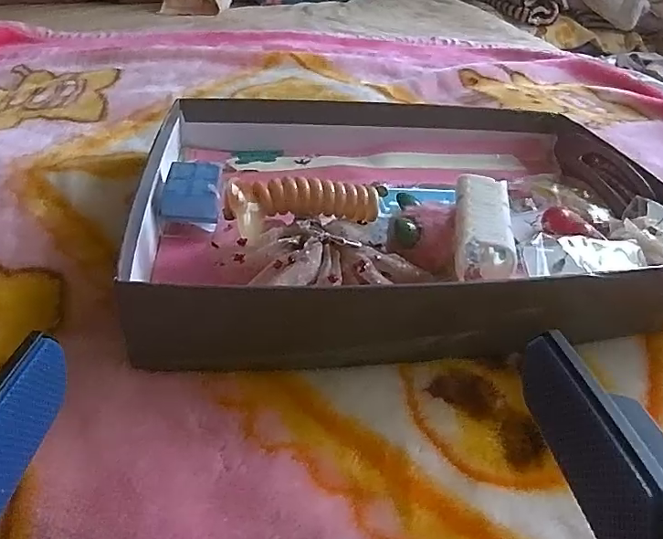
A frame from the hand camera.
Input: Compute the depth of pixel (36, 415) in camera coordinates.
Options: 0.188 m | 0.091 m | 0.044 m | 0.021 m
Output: 0.091 m
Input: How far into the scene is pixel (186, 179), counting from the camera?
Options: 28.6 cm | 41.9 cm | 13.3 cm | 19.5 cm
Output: 28.6 cm
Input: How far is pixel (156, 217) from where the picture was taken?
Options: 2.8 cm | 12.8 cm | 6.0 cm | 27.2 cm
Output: 27.2 cm
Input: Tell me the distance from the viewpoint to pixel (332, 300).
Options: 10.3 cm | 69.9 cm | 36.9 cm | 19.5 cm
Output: 19.5 cm
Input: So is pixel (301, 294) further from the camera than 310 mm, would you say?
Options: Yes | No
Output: No
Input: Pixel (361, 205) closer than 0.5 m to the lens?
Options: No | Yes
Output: Yes
